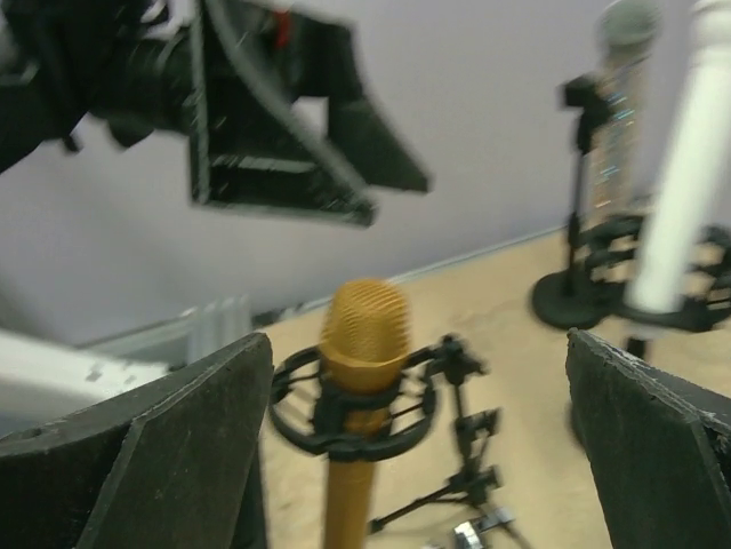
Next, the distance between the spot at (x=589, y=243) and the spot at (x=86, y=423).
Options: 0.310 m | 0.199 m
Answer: 0.310 m
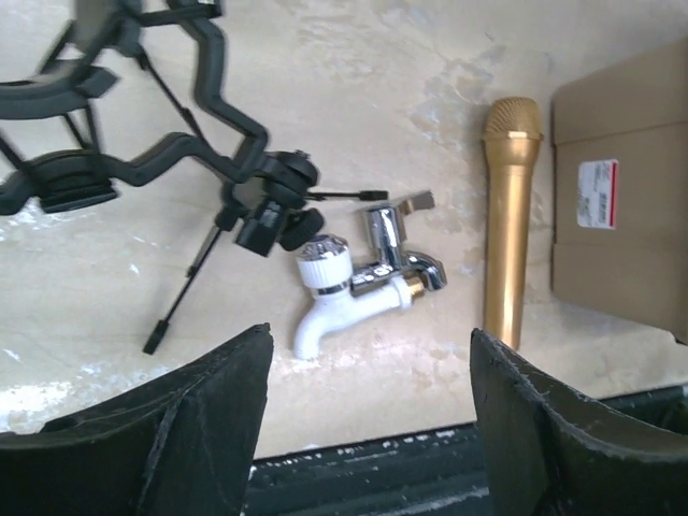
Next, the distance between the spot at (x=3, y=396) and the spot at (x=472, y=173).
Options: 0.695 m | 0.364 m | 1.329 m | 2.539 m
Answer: 0.364 m
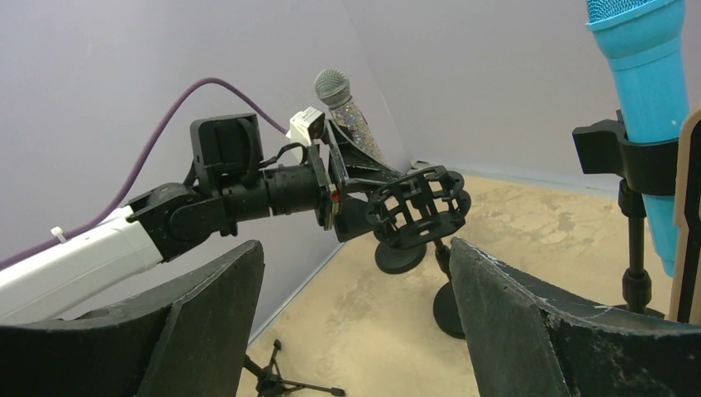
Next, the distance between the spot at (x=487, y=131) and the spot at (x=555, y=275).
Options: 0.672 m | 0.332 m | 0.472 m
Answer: 0.332 m
